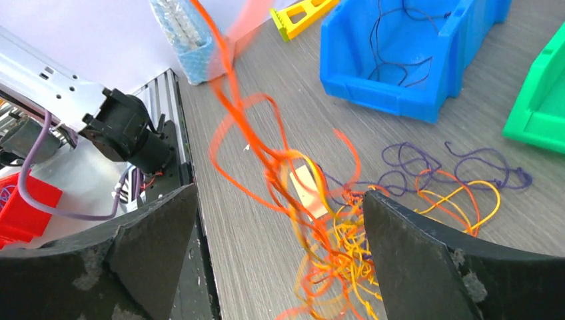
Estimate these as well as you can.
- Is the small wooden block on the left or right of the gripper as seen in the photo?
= right
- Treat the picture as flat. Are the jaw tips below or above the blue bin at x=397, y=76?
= below
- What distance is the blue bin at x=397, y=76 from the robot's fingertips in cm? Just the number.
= 32.7
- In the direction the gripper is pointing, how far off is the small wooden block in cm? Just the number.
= 9.9
